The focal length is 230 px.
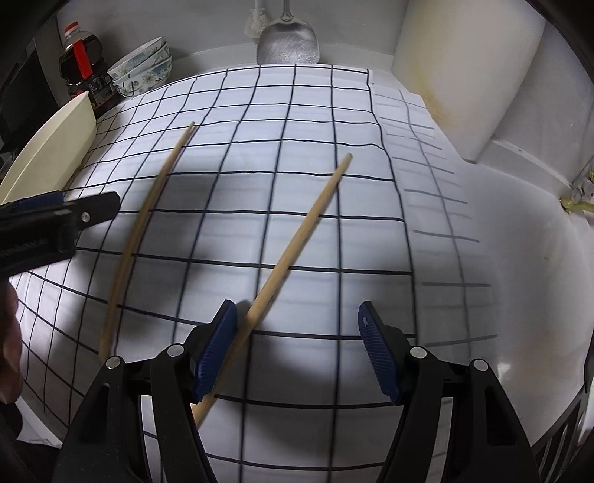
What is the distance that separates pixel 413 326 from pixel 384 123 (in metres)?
0.205

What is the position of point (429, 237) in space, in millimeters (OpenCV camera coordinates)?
(93, -12, 144)

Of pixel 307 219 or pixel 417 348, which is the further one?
pixel 307 219

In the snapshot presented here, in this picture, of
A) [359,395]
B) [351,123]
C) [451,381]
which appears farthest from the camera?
[351,123]

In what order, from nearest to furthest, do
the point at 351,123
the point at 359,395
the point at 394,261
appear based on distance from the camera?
1. the point at 359,395
2. the point at 394,261
3. the point at 351,123

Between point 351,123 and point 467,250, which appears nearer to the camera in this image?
point 467,250

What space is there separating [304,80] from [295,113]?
72 millimetres

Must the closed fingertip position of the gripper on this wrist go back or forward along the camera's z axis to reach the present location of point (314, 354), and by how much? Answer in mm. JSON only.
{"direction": "back", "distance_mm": 18}

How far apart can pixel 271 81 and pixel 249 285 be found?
255mm

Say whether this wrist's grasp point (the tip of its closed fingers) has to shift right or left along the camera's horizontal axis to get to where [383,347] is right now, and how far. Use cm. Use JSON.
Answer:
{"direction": "right", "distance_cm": 3.2}

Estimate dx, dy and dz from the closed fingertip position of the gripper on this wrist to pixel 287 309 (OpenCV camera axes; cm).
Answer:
(-0.7, -0.6, -0.7)

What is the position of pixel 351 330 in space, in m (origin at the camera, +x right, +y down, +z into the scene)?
(0.028, 0.041, 0.117)

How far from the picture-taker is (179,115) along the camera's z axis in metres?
0.216

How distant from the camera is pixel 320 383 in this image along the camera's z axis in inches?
4.09

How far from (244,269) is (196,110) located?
0.223m

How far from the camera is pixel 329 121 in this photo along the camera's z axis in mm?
200

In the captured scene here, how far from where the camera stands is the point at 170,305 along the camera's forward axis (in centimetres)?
12.2

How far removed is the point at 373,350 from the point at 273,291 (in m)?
0.063

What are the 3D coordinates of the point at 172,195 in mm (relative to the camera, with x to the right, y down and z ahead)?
(-101, -47, 159)

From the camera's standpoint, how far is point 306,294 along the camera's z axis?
12.6 centimetres

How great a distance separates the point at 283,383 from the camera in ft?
0.341

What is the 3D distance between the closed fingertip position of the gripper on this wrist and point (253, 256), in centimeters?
4.5

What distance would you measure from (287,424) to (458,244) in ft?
0.542

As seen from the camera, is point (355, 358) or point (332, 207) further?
point (332, 207)

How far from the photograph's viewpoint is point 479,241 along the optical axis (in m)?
0.145

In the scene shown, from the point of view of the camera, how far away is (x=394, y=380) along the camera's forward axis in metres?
0.065

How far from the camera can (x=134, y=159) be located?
18.3 centimetres
